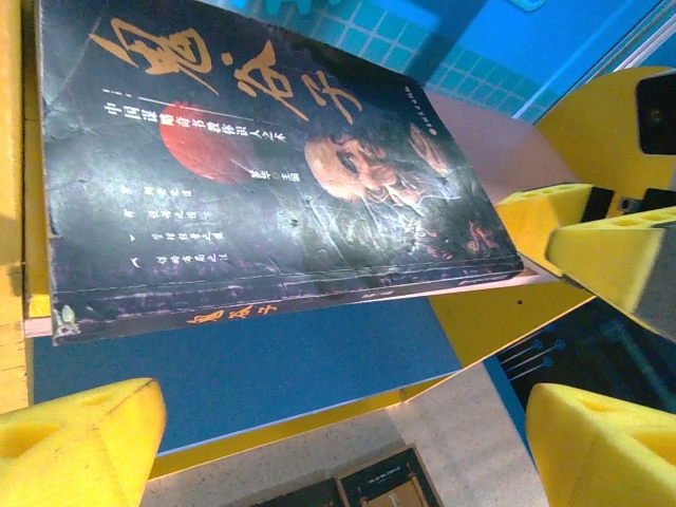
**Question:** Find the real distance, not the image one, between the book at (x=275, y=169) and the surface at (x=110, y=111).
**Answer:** 2.1 in.

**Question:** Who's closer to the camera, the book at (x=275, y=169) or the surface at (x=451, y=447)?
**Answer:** The book at (x=275, y=169).

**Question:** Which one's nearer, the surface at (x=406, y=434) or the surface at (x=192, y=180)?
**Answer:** The surface at (x=192, y=180).

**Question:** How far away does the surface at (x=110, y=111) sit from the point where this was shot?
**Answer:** 4.7 in.

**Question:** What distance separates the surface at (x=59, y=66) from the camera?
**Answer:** 4.6 in.

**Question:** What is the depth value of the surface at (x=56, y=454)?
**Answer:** 2.4 in.

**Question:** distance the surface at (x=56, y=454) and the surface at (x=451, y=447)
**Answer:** 27.8 in.

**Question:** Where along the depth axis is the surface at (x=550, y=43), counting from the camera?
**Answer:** 24.4 in.

